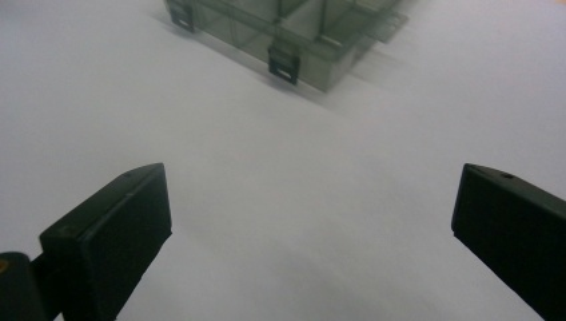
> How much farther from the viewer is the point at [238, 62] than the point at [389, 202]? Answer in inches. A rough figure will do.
3 inches
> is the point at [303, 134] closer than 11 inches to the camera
yes
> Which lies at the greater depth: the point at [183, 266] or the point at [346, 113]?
the point at [346, 113]
